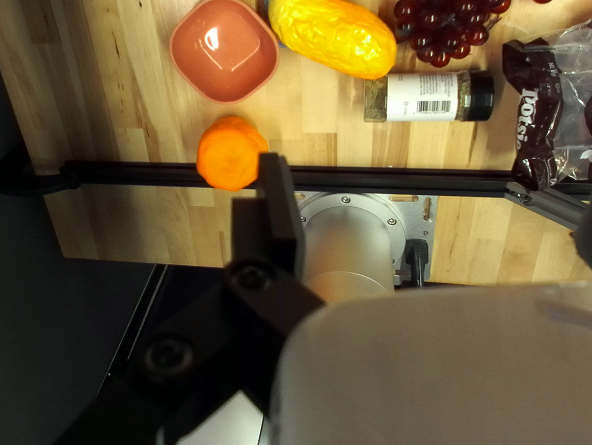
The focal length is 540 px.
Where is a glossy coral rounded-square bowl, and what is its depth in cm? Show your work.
Position in the image: (222, 40)
Endpoints: (188, 13), (260, 86)
Size in pixels = √((260 − 188)² + (86 − 13)²) = 103 px
Real size ≈ 9.5 cm
Depth = focal length × real size ÷ size in pixels = 540 × 9.5 ÷ 103 = 49.8 cm
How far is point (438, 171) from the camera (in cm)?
55.0
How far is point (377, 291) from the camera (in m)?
0.484
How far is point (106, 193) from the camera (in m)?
0.668
